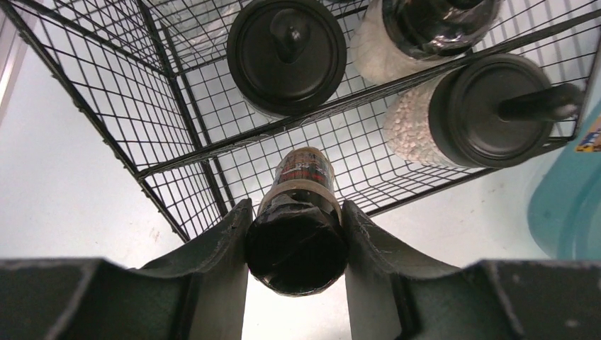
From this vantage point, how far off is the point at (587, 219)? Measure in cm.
About 24.1 centimeters.
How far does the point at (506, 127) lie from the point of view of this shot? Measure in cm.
It's about 16.2 centimeters away.
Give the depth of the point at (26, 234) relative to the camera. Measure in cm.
It's about 30.0 centimeters away.
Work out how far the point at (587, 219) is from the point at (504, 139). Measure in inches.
Roughly 6.0 inches.
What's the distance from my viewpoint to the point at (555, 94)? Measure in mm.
127 millimeters, roughly.
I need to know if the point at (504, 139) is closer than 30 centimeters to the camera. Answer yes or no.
yes
